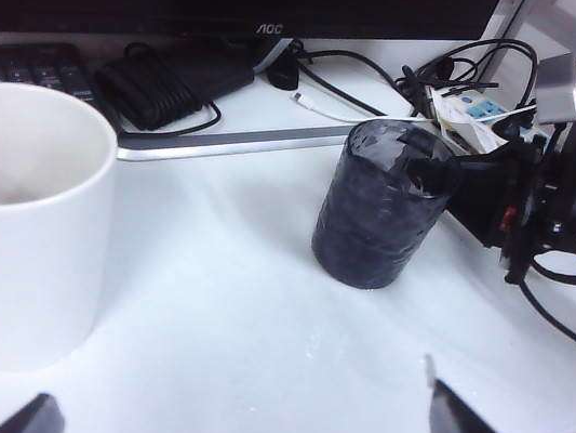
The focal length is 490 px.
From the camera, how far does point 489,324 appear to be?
363mm

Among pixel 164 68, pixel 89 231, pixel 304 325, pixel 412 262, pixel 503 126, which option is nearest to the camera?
pixel 89 231

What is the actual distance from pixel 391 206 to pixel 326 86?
29.6cm

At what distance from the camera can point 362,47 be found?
617 mm

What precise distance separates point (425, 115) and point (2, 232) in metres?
0.490

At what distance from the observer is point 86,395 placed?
10.07 inches

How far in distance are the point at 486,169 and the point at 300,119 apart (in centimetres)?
21.5

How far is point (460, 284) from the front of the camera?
1.269 feet

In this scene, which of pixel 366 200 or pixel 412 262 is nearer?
pixel 366 200

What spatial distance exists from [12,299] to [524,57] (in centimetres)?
75.1

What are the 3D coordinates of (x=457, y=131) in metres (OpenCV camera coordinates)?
(0.175, -0.087, 0.505)

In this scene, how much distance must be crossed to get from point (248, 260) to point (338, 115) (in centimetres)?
23.8

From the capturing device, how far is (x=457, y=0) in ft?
1.604

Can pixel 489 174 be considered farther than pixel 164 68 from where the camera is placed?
No

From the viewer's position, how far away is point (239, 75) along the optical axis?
1.606 ft

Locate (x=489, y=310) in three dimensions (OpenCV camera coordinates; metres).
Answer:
(0.152, 0.071, 0.374)

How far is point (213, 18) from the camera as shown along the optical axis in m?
0.386

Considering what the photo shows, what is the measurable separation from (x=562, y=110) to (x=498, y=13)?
0.510 meters

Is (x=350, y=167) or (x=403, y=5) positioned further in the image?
(x=403, y=5)

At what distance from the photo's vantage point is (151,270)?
12.69 inches

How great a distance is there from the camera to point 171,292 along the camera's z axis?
31.3 centimetres

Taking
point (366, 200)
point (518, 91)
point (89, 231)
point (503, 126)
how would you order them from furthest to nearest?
point (518, 91), point (503, 126), point (366, 200), point (89, 231)

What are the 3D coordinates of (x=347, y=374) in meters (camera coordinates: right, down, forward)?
(0.036, 0.096, 0.303)
